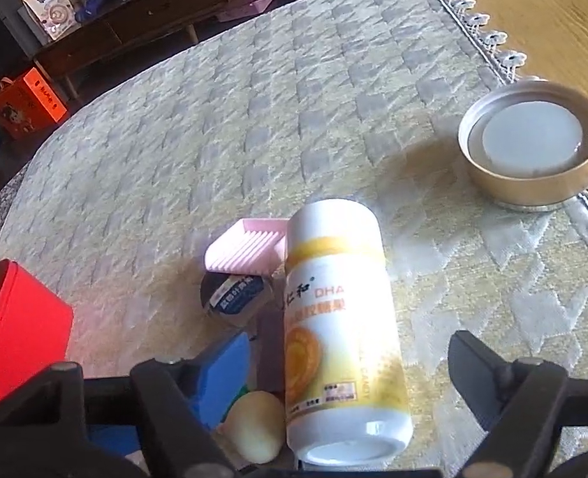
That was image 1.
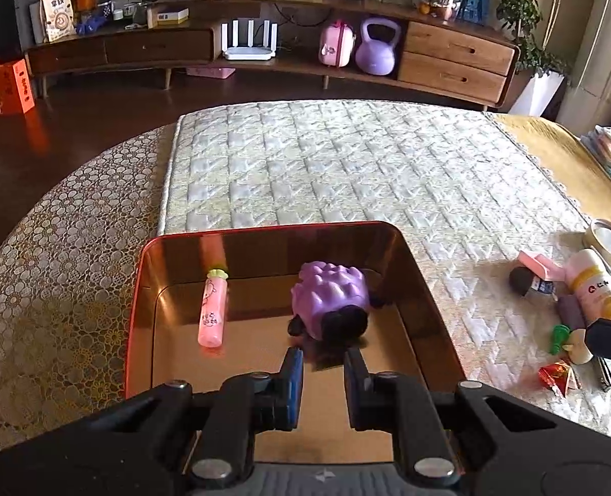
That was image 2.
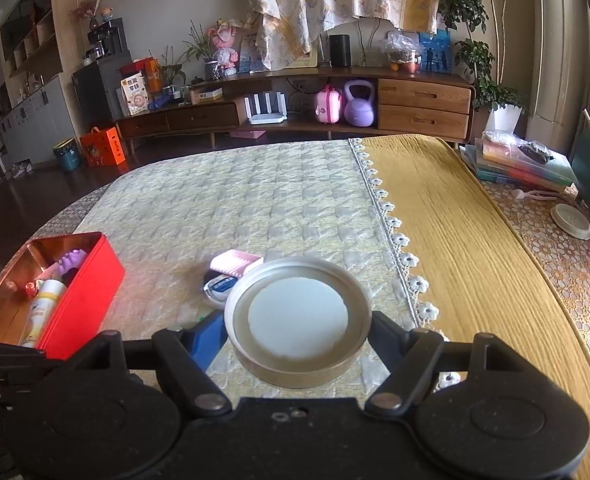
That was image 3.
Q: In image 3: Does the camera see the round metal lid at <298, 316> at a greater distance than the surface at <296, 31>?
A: no
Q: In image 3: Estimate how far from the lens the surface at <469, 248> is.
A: ~0.313 meters
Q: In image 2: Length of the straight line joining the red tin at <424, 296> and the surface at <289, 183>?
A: ~0.220 meters
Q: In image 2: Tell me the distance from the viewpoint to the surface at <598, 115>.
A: ~1.349 meters
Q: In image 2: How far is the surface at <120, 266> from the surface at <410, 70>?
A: ~1.573 meters
